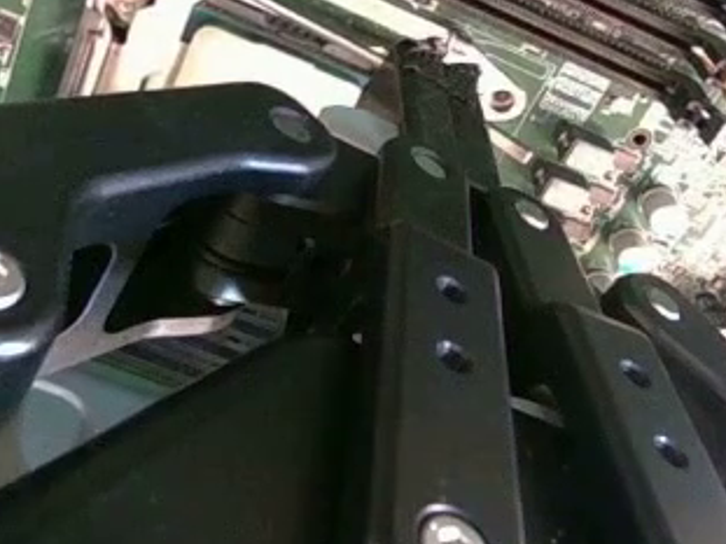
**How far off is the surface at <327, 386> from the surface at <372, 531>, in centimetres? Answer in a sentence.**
The 3D distance between the surface at <372, 531> and the surface at <327, 386> comes to 2.1 centimetres.

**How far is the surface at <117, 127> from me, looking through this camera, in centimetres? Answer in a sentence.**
Seen from the camera, the surface at <117, 127> lies at a depth of 9.7 centimetres.

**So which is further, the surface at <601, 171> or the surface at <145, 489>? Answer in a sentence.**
Of the surface at <601, 171> and the surface at <145, 489>, the one sitting further away is the surface at <601, 171>.

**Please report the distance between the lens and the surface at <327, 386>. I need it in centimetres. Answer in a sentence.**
From the viewpoint of this photo, the surface at <327, 386> is 8.5 centimetres away.

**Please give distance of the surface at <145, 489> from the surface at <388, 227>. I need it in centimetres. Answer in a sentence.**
Between the surface at <145, 489> and the surface at <388, 227>, the distance is 4.2 centimetres.

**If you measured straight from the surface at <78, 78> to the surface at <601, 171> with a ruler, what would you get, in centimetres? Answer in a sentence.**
The actual distance between the surface at <78, 78> and the surface at <601, 171> is close to 11.5 centimetres.

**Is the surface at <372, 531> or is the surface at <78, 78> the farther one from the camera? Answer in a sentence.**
In this photo, of the surface at <372, 531> and the surface at <78, 78>, the more distant one is the surface at <78, 78>.

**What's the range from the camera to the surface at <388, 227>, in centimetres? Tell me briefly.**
The depth of the surface at <388, 227> is 10.0 centimetres.

